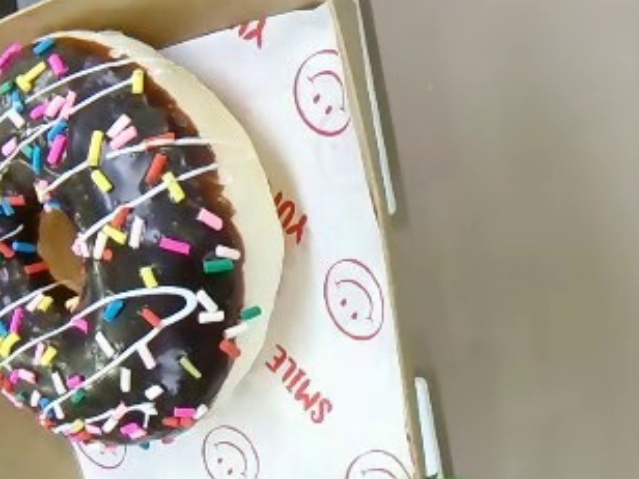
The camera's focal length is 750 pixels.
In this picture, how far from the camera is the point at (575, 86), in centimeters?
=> 39.8 cm
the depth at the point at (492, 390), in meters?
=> 0.442 m
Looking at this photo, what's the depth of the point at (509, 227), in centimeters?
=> 42.5 cm
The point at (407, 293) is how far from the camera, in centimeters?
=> 45.8 cm
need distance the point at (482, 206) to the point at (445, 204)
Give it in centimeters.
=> 2.3 cm
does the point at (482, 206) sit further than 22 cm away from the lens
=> yep
